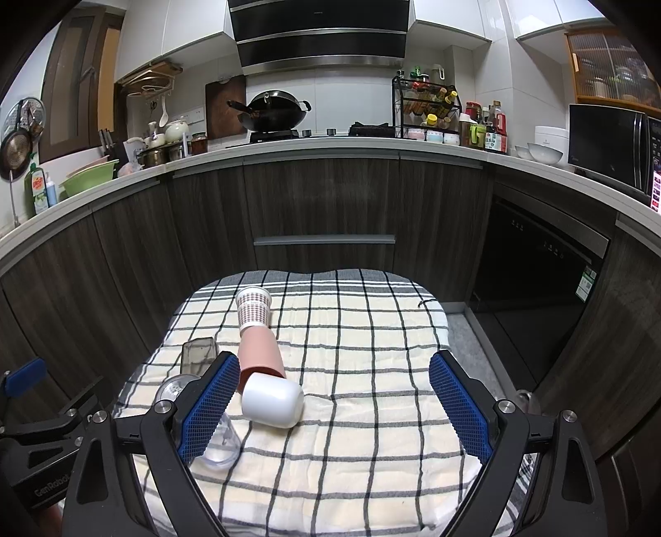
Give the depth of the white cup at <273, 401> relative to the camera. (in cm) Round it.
Approximately 27 cm.
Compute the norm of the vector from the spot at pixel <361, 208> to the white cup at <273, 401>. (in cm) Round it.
Approximately 83 cm.
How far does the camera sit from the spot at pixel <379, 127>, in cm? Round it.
Approximately 96 cm.
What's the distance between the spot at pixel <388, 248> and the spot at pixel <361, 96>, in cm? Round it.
Approximately 93 cm.
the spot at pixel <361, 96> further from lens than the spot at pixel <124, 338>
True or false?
True.
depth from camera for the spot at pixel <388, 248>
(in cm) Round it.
Approximately 104 cm.
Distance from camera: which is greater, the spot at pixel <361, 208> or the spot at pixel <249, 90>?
The spot at pixel <249, 90>.
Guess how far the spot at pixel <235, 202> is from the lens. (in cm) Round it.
Approximately 95 cm.
